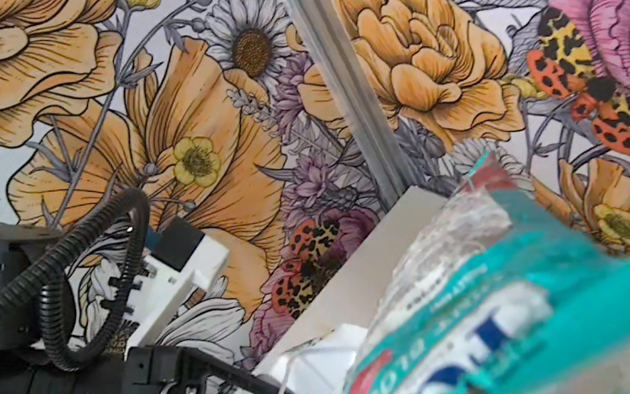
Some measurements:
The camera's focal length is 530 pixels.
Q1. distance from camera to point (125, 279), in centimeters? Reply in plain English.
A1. Measured from the camera, point (125, 279) is 35.0 cm away.

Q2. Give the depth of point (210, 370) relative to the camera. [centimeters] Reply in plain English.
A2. From the viewpoint of this photo, point (210, 370) is 34.7 cm away.

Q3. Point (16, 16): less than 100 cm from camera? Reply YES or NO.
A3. YES.

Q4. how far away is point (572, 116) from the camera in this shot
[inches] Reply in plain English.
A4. The camera is separated from point (572, 116) by 19.4 in.

